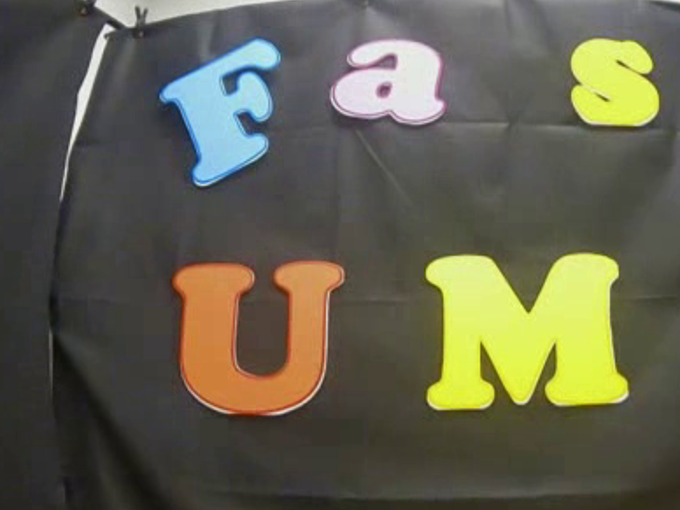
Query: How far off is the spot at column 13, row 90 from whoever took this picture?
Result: Close to 100.2 cm.
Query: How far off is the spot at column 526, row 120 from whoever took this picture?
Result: Close to 103.0 cm.
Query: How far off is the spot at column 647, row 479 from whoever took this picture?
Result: Close to 75.1 cm.
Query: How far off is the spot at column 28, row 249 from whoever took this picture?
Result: Close to 98.0 cm.
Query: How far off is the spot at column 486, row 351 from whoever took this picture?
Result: Close to 91.7 cm.
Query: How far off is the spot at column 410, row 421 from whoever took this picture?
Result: Close to 89.2 cm.
